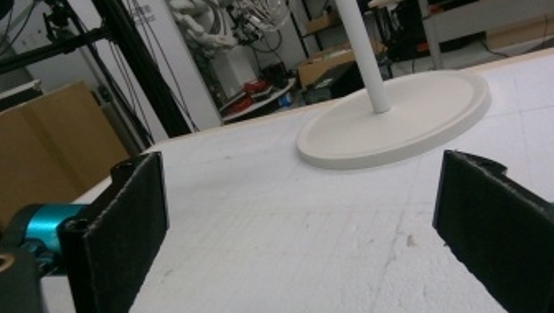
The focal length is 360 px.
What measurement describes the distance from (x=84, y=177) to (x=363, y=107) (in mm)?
1906

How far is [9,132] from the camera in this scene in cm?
164.2

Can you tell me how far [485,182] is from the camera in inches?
3.19

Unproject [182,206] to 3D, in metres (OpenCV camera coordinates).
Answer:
(-0.113, 0.060, 0.421)

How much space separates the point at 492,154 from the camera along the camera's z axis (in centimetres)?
27.1

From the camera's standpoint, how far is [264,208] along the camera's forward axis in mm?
337

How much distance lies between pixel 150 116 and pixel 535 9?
73.84 inches

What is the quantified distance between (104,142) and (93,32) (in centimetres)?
88.0

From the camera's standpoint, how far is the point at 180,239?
349 millimetres

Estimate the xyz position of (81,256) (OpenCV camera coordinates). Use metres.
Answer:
(-0.035, 0.018, 0.062)

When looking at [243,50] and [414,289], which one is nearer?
[414,289]

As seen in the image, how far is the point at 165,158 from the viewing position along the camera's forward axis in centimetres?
64.7

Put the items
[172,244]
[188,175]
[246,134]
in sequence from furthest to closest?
1. [246,134]
2. [188,175]
3. [172,244]

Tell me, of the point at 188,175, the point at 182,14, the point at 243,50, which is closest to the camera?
the point at 188,175

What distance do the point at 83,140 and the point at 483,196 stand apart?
2195 mm

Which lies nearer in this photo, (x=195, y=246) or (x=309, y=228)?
(x=309, y=228)

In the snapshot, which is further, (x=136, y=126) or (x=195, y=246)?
(x=136, y=126)

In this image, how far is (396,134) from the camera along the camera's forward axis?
33.7cm

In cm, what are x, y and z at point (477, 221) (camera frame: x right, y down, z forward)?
(4.6, 1.5, 8.4)

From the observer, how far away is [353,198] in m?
0.294

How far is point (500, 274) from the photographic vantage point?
0.077 meters

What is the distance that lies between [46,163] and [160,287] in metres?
1.830

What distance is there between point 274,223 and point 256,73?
3418 mm
